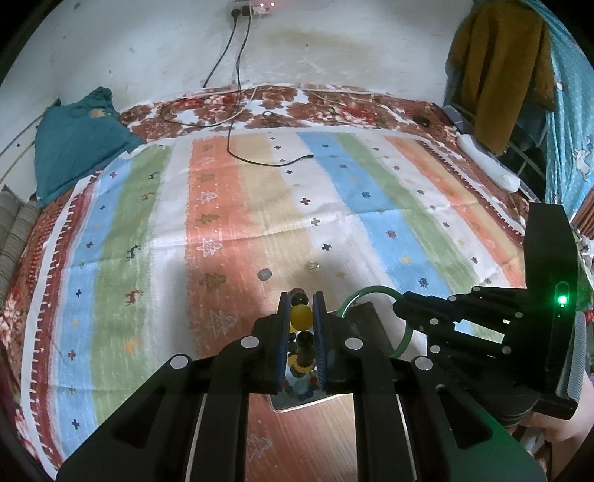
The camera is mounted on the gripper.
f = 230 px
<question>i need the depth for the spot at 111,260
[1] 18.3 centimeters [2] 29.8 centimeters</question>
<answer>2</answer>
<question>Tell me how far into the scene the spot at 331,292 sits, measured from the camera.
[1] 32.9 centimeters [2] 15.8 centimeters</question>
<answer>1</answer>
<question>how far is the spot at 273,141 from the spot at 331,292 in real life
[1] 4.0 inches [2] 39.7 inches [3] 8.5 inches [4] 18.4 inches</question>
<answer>4</answer>
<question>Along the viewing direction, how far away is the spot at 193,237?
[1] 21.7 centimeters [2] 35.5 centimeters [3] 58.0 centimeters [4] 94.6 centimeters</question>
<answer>2</answer>
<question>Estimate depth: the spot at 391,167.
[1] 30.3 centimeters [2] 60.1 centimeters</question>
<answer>2</answer>
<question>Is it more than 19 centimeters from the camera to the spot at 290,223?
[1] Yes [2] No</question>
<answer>1</answer>
